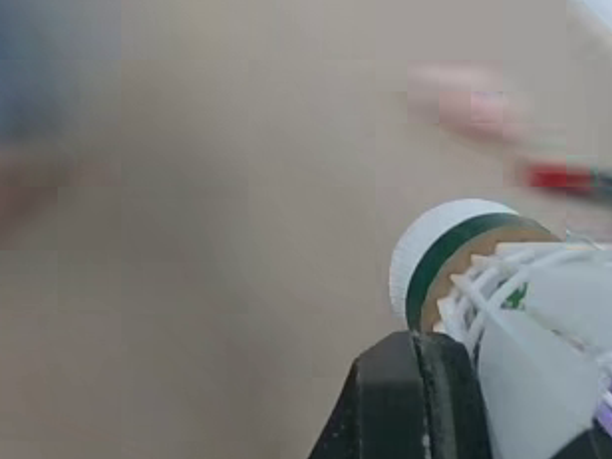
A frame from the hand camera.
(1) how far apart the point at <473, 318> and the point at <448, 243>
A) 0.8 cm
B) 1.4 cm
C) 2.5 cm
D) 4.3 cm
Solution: C
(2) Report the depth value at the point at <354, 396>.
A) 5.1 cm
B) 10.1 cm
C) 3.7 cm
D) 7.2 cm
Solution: D
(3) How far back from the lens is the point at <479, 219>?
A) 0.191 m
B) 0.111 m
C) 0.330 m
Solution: B
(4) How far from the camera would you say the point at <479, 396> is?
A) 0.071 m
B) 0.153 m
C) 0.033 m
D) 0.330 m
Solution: A
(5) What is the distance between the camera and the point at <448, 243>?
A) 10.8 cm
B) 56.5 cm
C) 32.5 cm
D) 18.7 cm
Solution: A
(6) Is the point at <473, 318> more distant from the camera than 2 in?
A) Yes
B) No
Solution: A
